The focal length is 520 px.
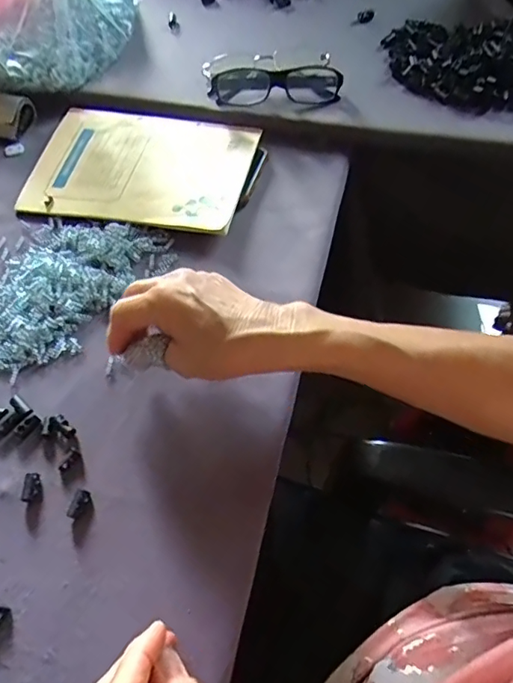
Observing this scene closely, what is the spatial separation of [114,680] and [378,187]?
19.82 inches

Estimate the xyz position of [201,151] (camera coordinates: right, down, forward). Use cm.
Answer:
(-5.5, -19.1, 51.8)

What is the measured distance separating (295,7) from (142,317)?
20.96 inches

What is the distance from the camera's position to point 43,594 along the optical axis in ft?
1.01

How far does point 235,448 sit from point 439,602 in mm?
178

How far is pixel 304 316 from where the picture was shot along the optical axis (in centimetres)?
32.2

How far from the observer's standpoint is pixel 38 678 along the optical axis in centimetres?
28.5

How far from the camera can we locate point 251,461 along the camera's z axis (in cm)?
34.7

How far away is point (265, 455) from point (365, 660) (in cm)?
15.0

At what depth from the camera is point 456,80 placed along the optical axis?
52.0 centimetres

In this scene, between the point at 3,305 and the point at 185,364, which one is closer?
the point at 185,364

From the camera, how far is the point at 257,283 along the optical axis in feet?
1.44

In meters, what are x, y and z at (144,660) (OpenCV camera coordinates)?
(-0.054, 0.153, 0.248)

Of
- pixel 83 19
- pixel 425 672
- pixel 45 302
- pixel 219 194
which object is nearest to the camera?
pixel 425 672

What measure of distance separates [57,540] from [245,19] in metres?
0.62

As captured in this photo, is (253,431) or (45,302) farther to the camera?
(45,302)

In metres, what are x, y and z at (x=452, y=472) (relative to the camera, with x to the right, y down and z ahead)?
(0.142, 0.095, 0.374)

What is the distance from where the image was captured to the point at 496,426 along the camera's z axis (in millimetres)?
334

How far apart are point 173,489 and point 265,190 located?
0.29 meters

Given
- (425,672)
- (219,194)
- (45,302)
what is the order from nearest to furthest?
(425,672)
(45,302)
(219,194)

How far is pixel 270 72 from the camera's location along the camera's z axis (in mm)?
521

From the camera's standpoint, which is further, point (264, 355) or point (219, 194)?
point (219, 194)

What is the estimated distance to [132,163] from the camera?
0.50 meters
